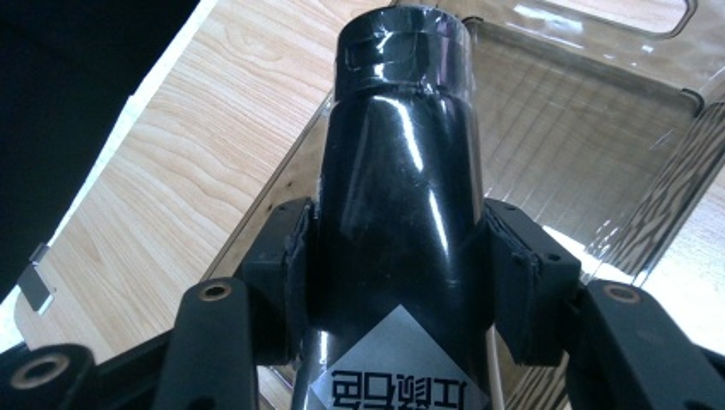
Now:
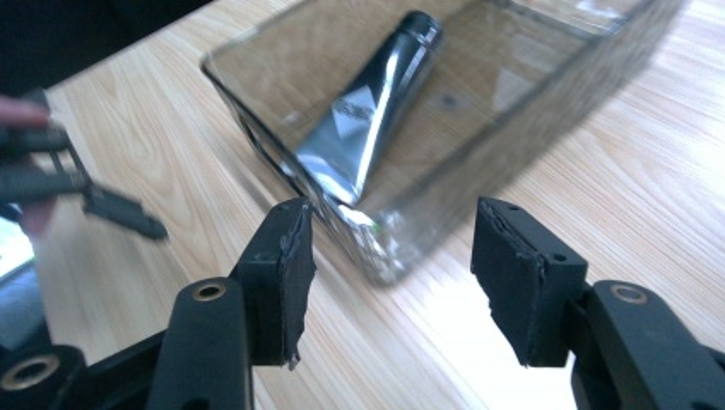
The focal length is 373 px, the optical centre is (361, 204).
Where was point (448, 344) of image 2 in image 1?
out of view
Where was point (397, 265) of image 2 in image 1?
out of view
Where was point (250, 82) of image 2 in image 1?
hidden
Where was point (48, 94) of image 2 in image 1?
[38, 269]
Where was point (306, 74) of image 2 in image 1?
hidden
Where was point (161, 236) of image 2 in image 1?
out of view
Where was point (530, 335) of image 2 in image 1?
on the gripper
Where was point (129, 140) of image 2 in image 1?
[136, 321]
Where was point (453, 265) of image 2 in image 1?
out of view
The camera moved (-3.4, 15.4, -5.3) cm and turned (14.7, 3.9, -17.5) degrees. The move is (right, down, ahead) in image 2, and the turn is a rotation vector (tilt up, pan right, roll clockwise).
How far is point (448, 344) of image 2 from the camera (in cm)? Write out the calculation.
Same point in image 1: out of view, so can't triangulate
Depth ≈ 18.5 cm
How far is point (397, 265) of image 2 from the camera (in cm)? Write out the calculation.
Same point in image 1: out of view, so can't triangulate
Depth ≈ 19.1 cm
